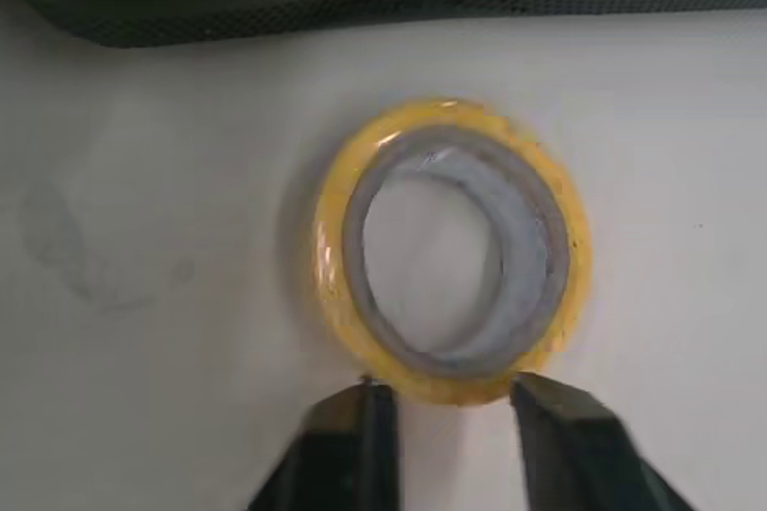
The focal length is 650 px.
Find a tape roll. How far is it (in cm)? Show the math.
Location: (454, 141)
Opposite edges: (344, 147), (549, 352)
Size in the image = √((549 − 344)² + (352 − 147)²) = 290 px
True size ≈ 5.0 cm
Depth = focal length × true size / size in the image = 650 × 5.0 / 290 = 11.2 cm
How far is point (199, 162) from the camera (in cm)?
10.7
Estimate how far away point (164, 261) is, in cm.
10.6
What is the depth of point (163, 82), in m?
0.10
